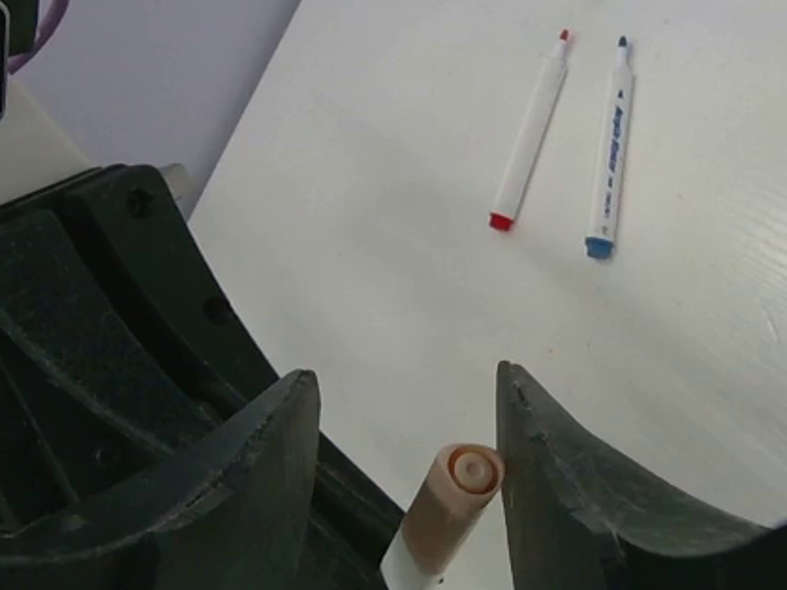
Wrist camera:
Input: Would a ruler show the brown cap at pixel x=462, y=480 as wider than 0.9 inches?
Output: No
